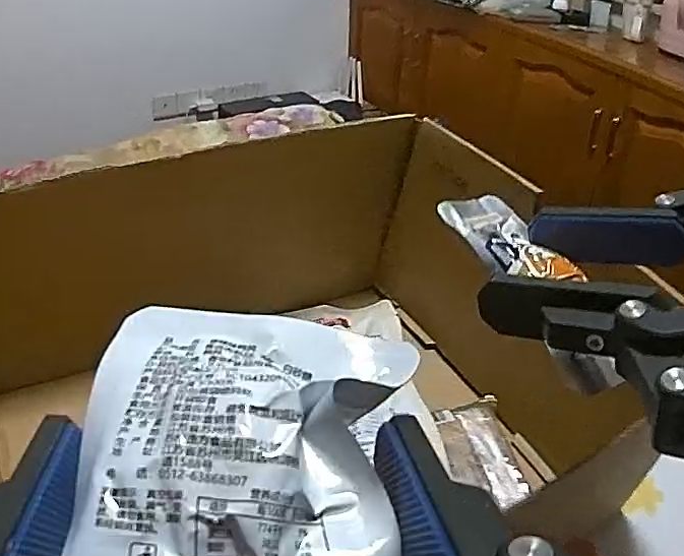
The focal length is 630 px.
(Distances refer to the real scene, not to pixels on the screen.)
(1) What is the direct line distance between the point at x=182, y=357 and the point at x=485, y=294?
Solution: 9cm
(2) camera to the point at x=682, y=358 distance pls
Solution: 13cm
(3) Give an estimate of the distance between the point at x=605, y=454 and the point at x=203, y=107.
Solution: 209cm
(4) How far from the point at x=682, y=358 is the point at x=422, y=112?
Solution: 199cm
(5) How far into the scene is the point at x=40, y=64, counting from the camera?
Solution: 170cm
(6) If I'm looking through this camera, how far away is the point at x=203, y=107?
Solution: 209cm
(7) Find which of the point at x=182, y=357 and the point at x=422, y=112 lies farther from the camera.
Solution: the point at x=422, y=112
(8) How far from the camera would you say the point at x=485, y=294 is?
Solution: 17cm
